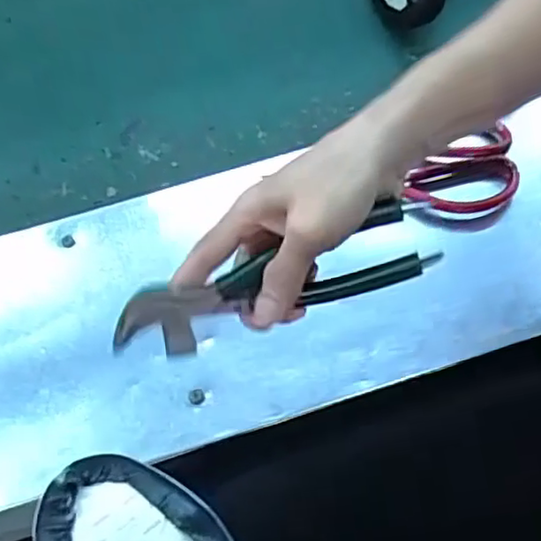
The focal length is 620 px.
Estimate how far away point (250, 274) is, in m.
0.351
